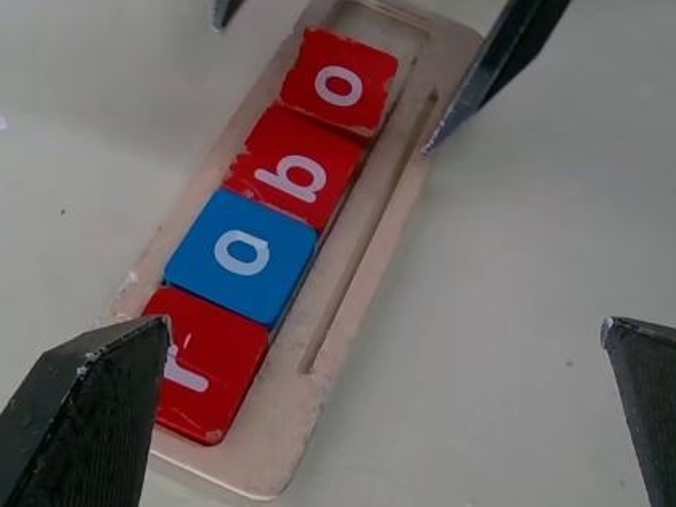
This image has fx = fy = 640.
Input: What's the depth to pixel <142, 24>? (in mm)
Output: about 213 mm
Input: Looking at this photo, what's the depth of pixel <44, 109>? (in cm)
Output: about 19.2 cm
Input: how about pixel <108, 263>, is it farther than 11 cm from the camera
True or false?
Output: true
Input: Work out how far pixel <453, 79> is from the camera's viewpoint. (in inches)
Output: about 8.3 in
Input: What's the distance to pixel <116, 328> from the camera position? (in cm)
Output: about 9.1 cm
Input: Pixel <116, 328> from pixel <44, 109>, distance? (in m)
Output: about 0.128 m
